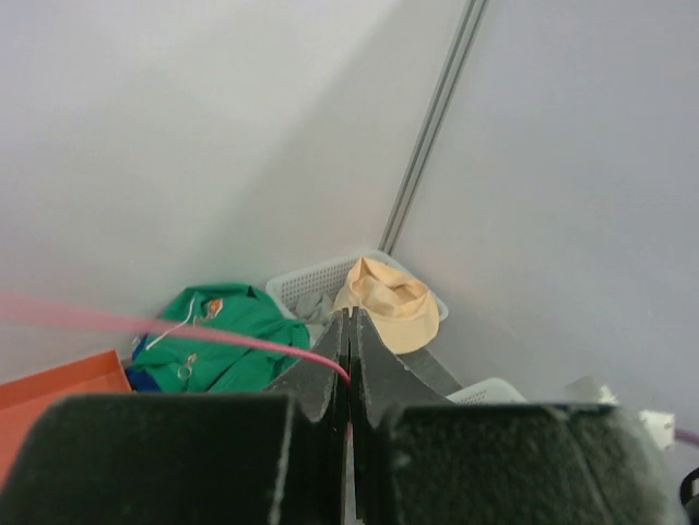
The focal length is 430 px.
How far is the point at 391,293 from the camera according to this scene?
895 mm

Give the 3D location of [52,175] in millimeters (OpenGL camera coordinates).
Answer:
(-394, 115, -551)

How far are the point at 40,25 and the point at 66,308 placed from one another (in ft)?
1.357

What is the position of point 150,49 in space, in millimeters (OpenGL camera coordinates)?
(-258, 269, -532)

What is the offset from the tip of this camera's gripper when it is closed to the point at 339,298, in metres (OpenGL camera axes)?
(-0.035, -0.056, -0.786)

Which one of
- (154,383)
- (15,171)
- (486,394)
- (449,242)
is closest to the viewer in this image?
(15,171)

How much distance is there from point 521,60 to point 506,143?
5.58 inches

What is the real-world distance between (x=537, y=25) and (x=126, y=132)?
0.667 m

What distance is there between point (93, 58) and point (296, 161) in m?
0.346

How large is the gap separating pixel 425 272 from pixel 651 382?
1.597 feet

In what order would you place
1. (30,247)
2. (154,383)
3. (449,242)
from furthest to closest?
(449,242), (154,383), (30,247)

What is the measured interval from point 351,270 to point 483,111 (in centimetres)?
42.2

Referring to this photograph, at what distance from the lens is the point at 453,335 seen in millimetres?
986

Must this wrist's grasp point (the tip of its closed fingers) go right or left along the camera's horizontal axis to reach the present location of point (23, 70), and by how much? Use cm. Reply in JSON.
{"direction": "left", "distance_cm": 36.7}

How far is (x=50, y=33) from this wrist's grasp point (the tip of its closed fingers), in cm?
53.3

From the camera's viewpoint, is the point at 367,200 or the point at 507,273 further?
the point at 367,200

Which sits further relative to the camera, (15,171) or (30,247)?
(30,247)

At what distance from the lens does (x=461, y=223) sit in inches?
35.79

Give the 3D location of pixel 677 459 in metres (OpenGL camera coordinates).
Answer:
(0.518, -0.315, -0.682)

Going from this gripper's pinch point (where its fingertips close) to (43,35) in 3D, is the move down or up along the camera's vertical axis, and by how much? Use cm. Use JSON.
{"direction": "up", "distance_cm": 26.8}

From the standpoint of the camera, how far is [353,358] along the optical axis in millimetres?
97

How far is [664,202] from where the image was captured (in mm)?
622

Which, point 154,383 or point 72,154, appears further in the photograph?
point 154,383

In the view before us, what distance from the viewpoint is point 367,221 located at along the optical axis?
1.011 m

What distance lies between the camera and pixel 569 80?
27.09 inches

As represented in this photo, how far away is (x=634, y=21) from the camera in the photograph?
0.608m

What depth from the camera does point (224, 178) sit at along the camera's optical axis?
2.322 feet
